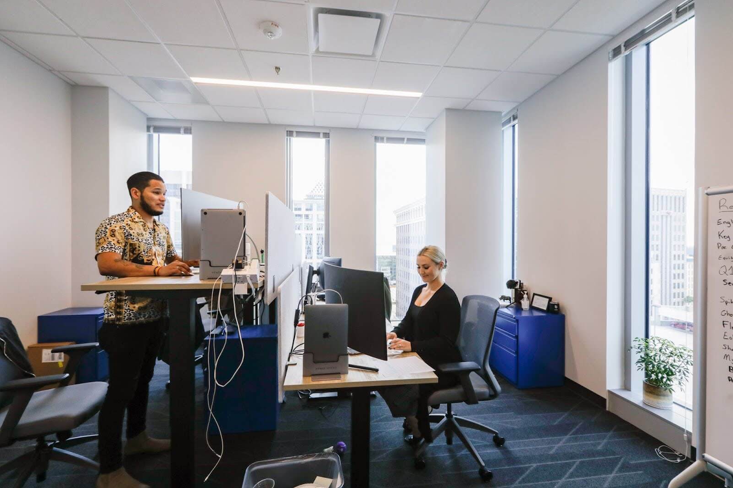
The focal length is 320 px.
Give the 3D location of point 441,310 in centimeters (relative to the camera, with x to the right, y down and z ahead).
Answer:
(45, 40, 192)

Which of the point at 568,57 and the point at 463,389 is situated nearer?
the point at 463,389

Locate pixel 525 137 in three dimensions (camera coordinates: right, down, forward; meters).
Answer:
(1.73, -1.16, 3.48)

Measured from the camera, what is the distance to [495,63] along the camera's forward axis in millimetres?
2793

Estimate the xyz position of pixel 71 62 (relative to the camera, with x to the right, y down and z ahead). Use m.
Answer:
(-2.56, -1.58, 2.78)

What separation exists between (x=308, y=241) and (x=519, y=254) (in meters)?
2.65

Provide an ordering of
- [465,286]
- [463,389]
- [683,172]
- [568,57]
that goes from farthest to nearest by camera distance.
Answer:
[465,286] → [568,57] → [683,172] → [463,389]

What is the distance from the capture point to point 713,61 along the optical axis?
1.82 meters

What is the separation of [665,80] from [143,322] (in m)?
3.75

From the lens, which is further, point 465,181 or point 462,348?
point 465,181

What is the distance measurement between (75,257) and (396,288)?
371 centimetres

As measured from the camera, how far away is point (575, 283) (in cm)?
282

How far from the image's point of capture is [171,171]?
414 cm

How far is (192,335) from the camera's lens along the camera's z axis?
5.04 ft

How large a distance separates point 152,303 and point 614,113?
3472 millimetres

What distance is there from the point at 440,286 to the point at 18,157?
3.48 meters

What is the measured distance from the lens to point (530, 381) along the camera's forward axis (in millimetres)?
2916

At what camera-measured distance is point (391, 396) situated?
1.78 metres

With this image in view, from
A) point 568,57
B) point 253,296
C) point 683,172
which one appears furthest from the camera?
point 568,57

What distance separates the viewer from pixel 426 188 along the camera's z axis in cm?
443

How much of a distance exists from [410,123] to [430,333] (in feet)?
10.1

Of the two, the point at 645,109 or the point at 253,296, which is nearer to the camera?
the point at 253,296

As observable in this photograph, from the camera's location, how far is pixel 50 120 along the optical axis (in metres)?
2.96
